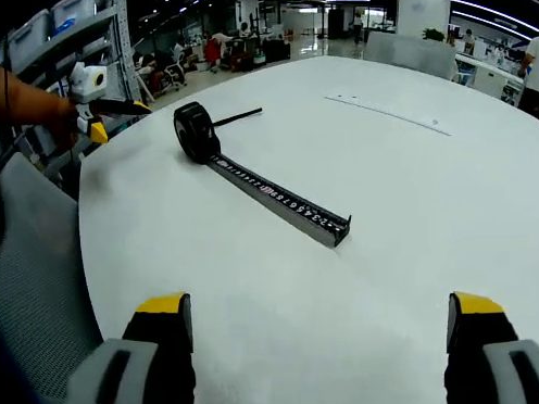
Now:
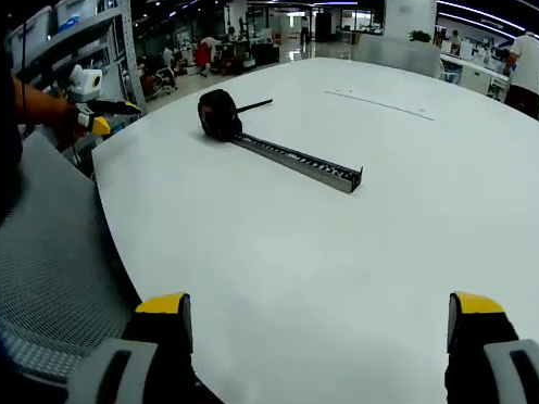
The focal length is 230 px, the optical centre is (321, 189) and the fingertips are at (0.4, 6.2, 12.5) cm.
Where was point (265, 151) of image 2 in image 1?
[240, 180]
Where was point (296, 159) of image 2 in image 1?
[272, 194]
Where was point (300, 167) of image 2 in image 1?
[275, 207]
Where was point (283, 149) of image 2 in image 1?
[259, 179]
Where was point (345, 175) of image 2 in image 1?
[329, 222]
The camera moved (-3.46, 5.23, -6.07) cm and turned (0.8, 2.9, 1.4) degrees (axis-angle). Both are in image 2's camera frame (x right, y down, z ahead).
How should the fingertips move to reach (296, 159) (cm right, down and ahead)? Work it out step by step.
Same point in image 1: (272, 194)
Lens distortion: small
Without the rotation = (272, 194) rotated by (-0.8, -2.9, -1.4) degrees = (260, 199)
Parallax in y = 199 − 159 = 40 px
Pixels from centre = 199 − 189 = 10 px
Depth = (focal length × move down − pixels from centre × move ahead) ÷ parallax = (230 × 5.23 − 10 × (-6.07)) ÷ 40 = (1202.9 − (-60.7)) ÷ 40 = 1263.6 ÷ 40 = 31.6 cm
Right of the camera = (x − centre x) × depth ÷ focal length = (296 − 321) × 31.6 ÷ 230 = -3.4 cm
Down from the camera = (y − centre y) × depth ÷ focal length = (159 − 189) × 31.6 ÷ 230 = -4.1 cm
From the fingertips = (right, down, depth) − fingertips = (-3.4, -4.1, 31.6) − (0.4, 6.2, 12.5) = (-3.8, -10.3, 19.1) cm
Between the fingers? no
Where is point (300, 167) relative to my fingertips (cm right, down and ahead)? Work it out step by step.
Same point in image 1: (275, 207)
Lens distortion: small
Without the rotation = (275, 207) rotated by (-0.8, -2.9, -1.4) degrees = (263, 212)
Parallax in y = 212 − 167 = 45 px
Pixels from centre = 212 − 189 = 23 px
Depth = (focal length × move down − pixels from centre × move ahead) ÷ parallax = (230 × 5.23 − 23 × (-6.07)) ÷ 45 = (1202.9 − (-139.61)) ÷ 45 = 1342.51 ÷ 45 = 29.8 cm
Right of the camera = (x − centre x) × depth ÷ focal length = (300 − 321) × 29.8 ÷ 230 = -2.7 cm
Down from the camera = (y − centre y) × depth ÷ focal length = (167 − 189) × 29.8 ÷ 230 = -2.9 cm
From the fingertips = (right, down, depth) − fingertips = (-2.7, -2.9, 29.8) − (0.4, 6.2, 12.5) = (-3.1, -9.1, 17.3) cm
Between the fingers? no
